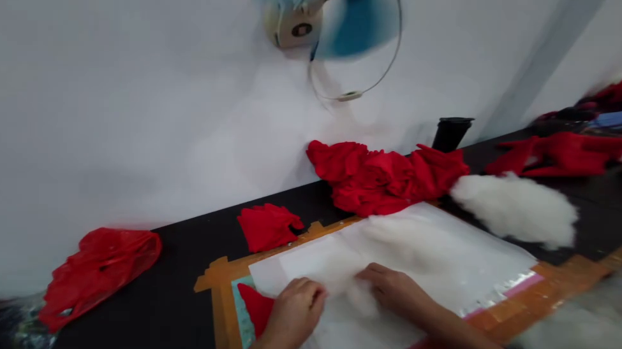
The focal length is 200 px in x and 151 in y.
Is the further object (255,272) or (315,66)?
(315,66)

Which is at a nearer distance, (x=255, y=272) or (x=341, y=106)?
(x=255, y=272)

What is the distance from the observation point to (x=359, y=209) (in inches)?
20.11

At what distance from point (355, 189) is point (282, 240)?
0.821 feet

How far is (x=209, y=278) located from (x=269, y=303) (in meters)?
0.172

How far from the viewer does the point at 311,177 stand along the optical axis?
68.3 cm

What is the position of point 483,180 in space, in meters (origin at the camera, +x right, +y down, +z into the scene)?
(0.394, 0.020, 0.482)

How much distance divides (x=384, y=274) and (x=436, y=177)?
0.388 m

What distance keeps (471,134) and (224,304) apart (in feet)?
4.045

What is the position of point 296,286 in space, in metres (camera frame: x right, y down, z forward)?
(-0.023, 0.241, 0.303)

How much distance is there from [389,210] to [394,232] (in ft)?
0.345

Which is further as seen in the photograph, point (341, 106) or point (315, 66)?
point (341, 106)

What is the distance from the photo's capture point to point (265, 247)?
1.446ft

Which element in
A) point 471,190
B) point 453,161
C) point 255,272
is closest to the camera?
point 255,272

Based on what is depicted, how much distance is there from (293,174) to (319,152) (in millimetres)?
139

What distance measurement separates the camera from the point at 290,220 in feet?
1.535

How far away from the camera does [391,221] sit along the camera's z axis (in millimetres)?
449

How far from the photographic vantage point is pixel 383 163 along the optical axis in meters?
0.536

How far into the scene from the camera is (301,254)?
44.1cm

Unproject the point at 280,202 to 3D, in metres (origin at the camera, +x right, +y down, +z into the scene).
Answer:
(-0.138, 0.172, 0.890)

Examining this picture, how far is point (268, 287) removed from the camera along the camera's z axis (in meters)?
0.374

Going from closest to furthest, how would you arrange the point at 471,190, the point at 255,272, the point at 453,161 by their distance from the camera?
the point at 255,272 < the point at 471,190 < the point at 453,161

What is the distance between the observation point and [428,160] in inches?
23.29
